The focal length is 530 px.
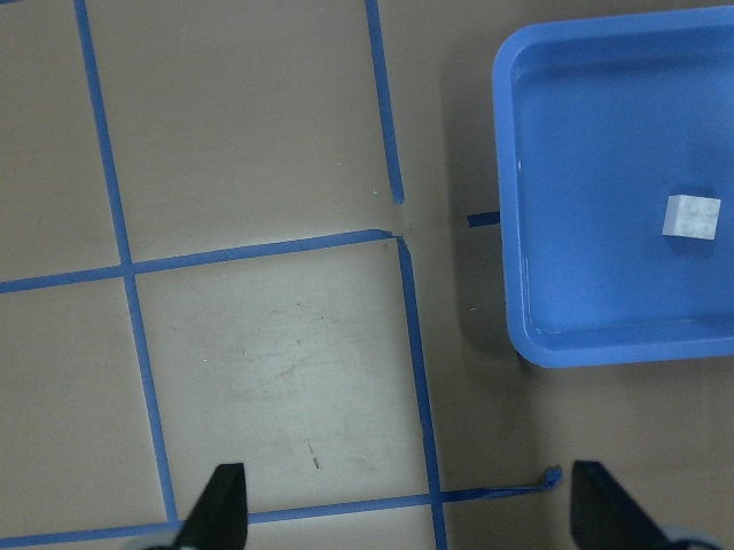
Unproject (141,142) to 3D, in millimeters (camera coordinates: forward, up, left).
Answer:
(453, 113, 197)

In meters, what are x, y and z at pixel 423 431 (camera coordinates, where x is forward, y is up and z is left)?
(0.468, -0.139, -0.046)

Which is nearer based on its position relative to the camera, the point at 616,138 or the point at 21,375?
the point at 616,138

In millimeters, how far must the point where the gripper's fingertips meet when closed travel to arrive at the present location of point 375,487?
343

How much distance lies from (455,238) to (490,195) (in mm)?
46

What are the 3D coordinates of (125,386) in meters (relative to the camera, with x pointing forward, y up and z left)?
(0.476, -0.101, 0.221)

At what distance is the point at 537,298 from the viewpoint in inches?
17.70

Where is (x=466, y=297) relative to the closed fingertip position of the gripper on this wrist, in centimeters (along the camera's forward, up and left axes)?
(29.4, 3.9, -6.9)

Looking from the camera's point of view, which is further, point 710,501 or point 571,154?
point 710,501

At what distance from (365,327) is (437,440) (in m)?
0.120

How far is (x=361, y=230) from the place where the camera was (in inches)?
17.82

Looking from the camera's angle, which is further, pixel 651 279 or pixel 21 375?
pixel 21 375

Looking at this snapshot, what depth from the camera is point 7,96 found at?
0.454m

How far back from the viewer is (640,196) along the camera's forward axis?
1.435 ft

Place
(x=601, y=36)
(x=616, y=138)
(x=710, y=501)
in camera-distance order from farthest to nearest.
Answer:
(x=710, y=501) → (x=616, y=138) → (x=601, y=36)

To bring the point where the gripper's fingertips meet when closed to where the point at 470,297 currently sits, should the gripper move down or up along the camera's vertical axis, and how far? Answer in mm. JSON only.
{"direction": "up", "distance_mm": 39}

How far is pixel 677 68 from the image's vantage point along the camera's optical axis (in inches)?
16.74

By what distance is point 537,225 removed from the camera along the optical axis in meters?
0.443

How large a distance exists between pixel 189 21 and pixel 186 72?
1.65 inches

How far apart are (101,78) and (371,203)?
252 mm

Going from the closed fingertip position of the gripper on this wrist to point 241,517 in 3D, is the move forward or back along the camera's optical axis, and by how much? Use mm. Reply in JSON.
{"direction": "back", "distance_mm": 21}

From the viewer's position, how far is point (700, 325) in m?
0.437

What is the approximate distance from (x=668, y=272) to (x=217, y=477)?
42.4 cm

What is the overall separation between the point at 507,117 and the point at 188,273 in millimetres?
295

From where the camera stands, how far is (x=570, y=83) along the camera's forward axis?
16.92 inches

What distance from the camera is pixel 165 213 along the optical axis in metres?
0.459

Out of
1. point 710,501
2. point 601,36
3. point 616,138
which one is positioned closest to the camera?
point 601,36
